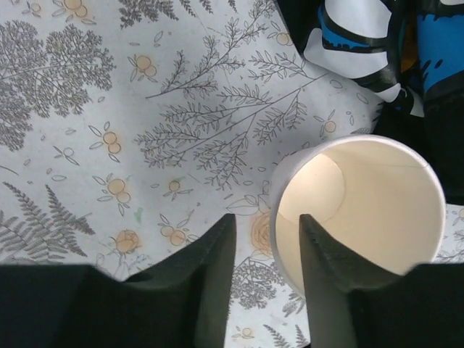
Prompt: Looking down the gripper's axis, how far ahead of the tips is the cup at <358, 181>?
Response: 6.2 cm.

Prompt: does the gripper need to shift right to line up with the cup at <358, 181>
Response: Yes.

